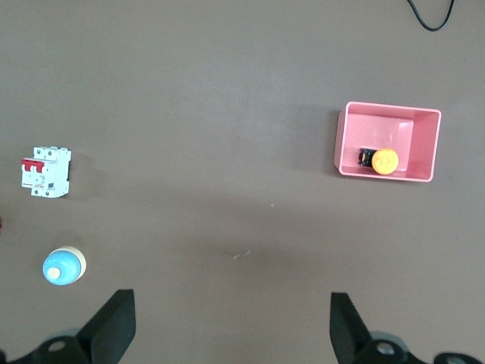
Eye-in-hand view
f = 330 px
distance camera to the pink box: 56.2 cm
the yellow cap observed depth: 48.7 cm
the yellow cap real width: 3.9 cm
